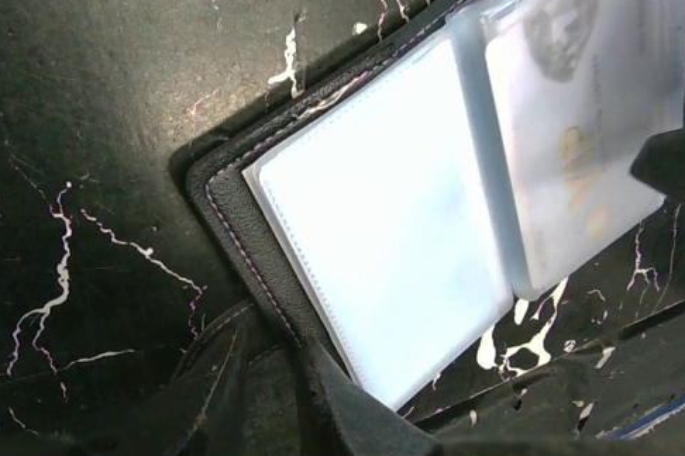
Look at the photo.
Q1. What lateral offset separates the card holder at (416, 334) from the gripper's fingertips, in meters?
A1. 0.043 m right

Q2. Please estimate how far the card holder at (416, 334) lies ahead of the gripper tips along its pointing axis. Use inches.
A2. 0.4 in

